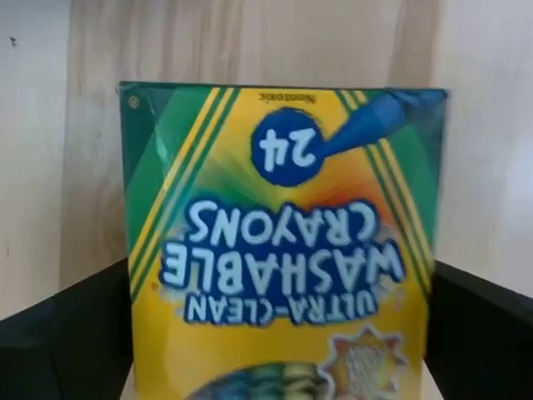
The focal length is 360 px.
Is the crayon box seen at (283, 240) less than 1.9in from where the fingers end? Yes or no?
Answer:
Yes
